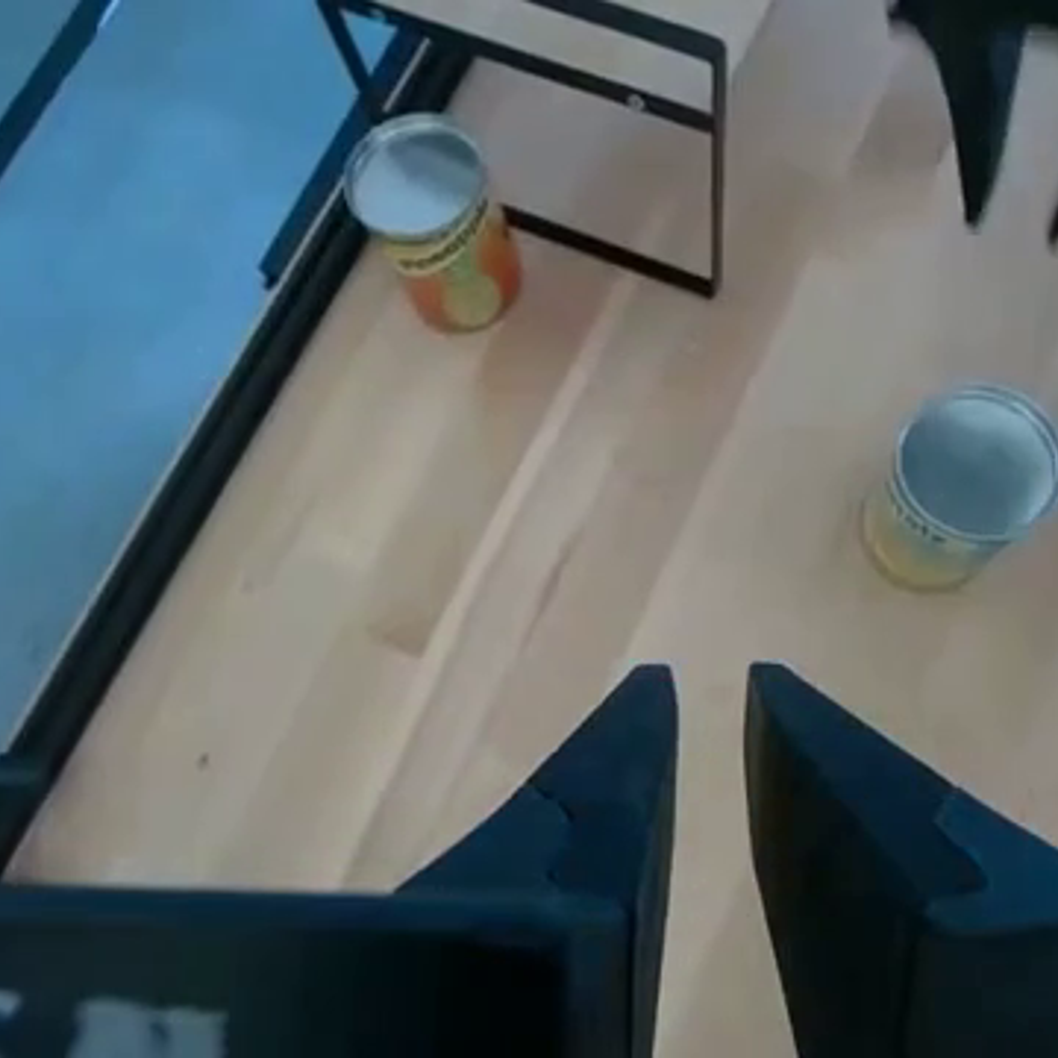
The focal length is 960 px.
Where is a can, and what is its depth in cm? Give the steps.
Pixel: (418, 201)
Opposite edges: (380, 125), (501, 315)
Span in pixels = √((501 - 380)² + (315 - 125)²) = 225 px
Physical span ≈ 11.4 cm
Distance = focal length × physical span / span in pixels = 960 × 11.4 / 225 = 48.6 cm
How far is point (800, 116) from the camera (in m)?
0.56
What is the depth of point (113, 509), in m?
1.45
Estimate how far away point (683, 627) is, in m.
0.48
